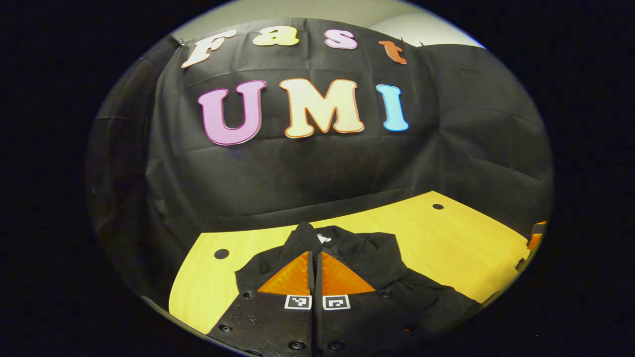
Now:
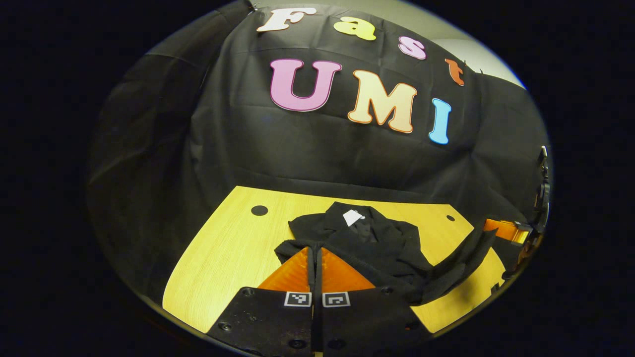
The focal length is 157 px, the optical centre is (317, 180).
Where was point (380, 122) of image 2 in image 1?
[324, 129]
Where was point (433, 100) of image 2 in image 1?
[378, 87]
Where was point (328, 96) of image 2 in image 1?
[260, 119]
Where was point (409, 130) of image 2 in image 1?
[359, 127]
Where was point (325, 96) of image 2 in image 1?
[257, 119]
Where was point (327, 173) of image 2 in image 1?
[287, 198]
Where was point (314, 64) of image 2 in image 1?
[238, 88]
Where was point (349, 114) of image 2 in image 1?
[287, 131]
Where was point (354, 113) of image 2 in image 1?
[292, 128]
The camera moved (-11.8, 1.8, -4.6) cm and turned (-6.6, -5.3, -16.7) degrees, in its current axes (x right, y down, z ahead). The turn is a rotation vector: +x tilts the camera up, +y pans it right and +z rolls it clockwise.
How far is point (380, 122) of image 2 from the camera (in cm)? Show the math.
In image 1: (324, 129)
Lens distortion: too large to triangulate
Depth by eye: about 59.0 cm
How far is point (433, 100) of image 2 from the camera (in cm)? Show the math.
In image 1: (378, 87)
Lens distortion: too large to triangulate
Depth by eye: about 52.0 cm
